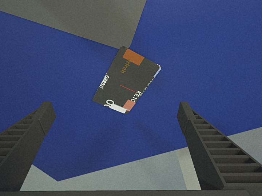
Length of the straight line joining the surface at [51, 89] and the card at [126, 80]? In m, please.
0.096 meters

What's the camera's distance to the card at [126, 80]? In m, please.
0.203 meters

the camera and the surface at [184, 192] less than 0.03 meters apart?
No

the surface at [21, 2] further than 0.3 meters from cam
No

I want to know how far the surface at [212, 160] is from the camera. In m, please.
0.087 meters

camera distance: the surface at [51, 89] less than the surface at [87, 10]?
No

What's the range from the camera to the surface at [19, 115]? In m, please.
0.235 meters

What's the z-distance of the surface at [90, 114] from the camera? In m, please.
0.237 meters

